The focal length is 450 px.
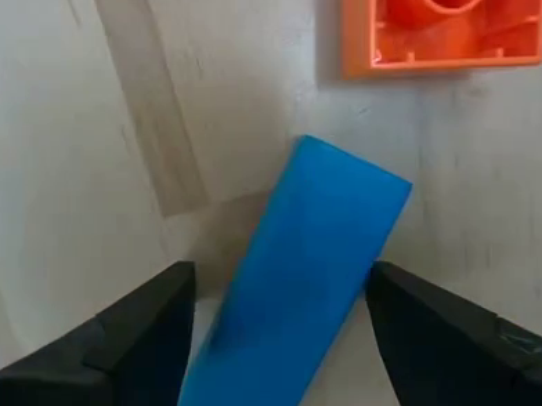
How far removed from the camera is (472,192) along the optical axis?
0.101 m

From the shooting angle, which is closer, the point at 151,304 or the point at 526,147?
the point at 151,304

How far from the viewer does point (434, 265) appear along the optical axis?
0.103 meters

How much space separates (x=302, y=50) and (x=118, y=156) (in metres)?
0.043

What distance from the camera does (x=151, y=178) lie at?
0.300 feet

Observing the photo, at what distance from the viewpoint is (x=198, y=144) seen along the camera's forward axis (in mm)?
91

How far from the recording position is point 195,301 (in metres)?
0.098

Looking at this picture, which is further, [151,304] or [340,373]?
[340,373]

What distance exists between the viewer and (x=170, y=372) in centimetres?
8.4

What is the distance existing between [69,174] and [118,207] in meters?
0.012

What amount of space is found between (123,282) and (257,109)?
1.84 inches

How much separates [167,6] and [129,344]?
6.2 centimetres

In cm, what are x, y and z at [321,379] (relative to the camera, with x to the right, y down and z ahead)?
(1.2, 4.1, 10.6)

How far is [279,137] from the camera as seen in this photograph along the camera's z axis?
0.093 meters

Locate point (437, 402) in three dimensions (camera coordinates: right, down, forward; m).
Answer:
(0.028, 0.034, 0.077)

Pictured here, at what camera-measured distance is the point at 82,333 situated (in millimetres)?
67

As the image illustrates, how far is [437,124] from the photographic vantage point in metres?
0.096

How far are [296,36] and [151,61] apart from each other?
0.096ft

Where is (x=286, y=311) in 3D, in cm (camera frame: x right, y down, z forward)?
(0.3, 2.1, 8.6)

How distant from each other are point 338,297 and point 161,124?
0.160 feet
